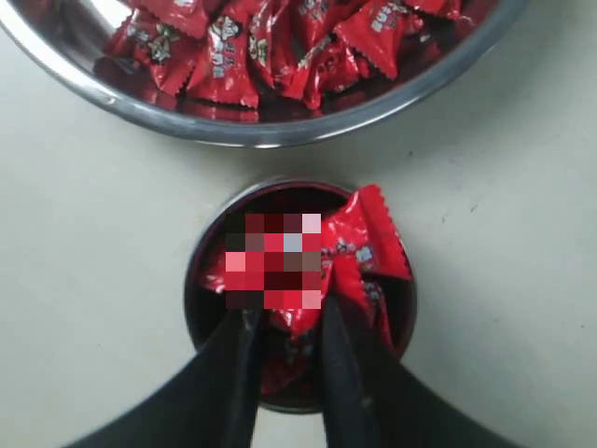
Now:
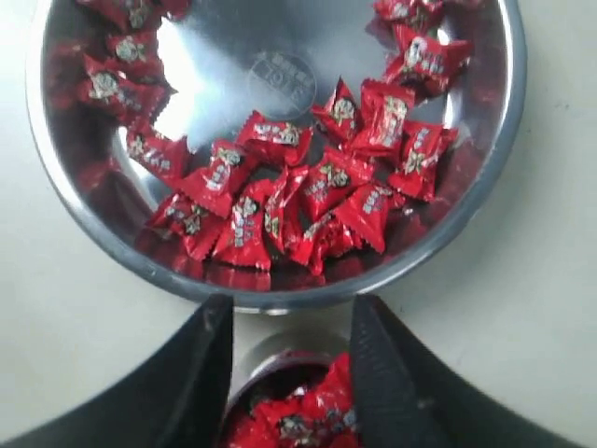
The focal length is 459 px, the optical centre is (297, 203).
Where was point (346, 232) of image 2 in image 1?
[350, 58]
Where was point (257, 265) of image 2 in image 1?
[243, 102]
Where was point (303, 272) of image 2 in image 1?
[297, 105]
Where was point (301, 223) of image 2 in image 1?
[295, 51]
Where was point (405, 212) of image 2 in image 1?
[421, 39]
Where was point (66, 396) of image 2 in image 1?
[34, 253]
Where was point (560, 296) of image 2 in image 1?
[592, 139]
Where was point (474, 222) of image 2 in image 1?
[501, 53]
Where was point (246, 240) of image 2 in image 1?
[227, 69]
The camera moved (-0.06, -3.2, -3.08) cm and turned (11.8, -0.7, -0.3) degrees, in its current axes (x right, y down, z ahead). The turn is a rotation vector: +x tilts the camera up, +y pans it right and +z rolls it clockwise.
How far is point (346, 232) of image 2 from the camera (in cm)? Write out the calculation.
Same point in image 1: (350, 58)
Lens distortion: small
With the camera's turn undone = (350, 58) rotated by (-11.8, 0.7, 0.3) degrees = (354, 157)
Disparity in y = 157 - 232 = -75 px
Pixels from centre = 157 - 203 = -46 px
Depth = (focal length * move down - pixels from centre * move ahead) / disparity = (459 * (-3.2) - (-46) * (-3.08)) / (-75) = (-1468.8 - 141.68) / (-75) = -1610.48 / (-75) = 21.5 cm
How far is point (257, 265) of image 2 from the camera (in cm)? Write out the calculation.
Same point in image 1: (243, 102)
Lens distortion: small
With the camera's turn undone = (243, 102) rotated by (-11.8, 0.7, 0.3) degrees = (250, 198)
Disparity in y = 198 - 265 = -67 px
Pixels from centre = 198 - 203 = -5 px
Depth = (focal length * move down - pixels from centre * move ahead) / disparity = (459 * (-3.2) - (-5) * (-3.08)) / (-67) = (-1468.8 - 15.4) / (-67) = -1484.2 / (-67) = 22.2 cm
